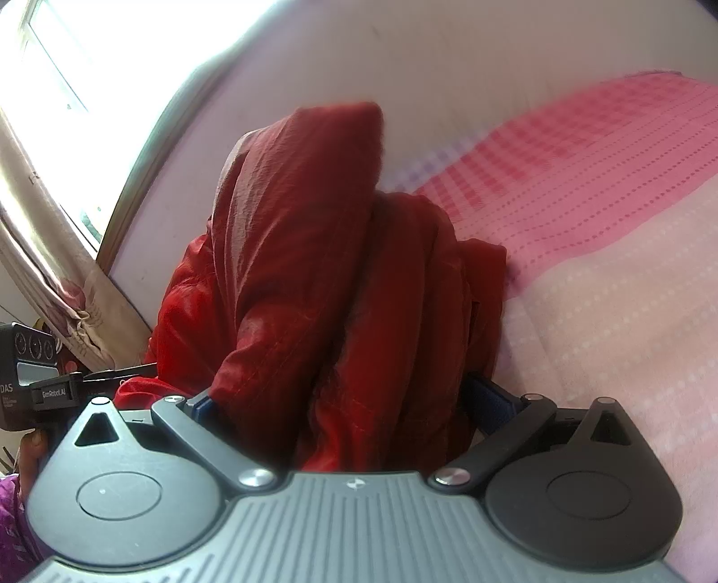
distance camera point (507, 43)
From the lens, point (507, 43) is about 0.315 m away.
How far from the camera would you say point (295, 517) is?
As far as I can tell, point (295, 517) is 0.048 m from the camera.
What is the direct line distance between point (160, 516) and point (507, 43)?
The straight-line distance between point (160, 516) and point (507, 43) is 0.520 m.
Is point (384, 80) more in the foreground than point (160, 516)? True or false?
False
